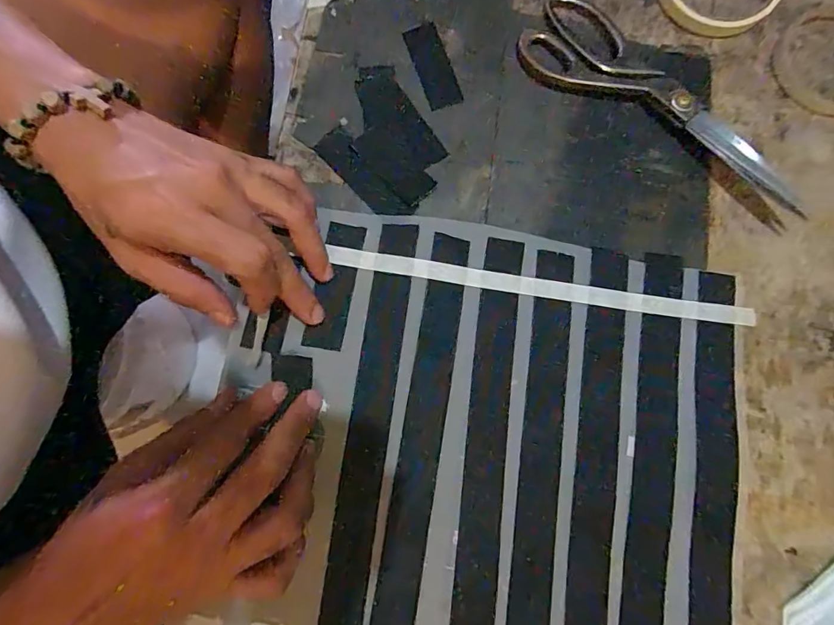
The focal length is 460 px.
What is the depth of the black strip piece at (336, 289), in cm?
30.6
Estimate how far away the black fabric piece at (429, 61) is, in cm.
34.2
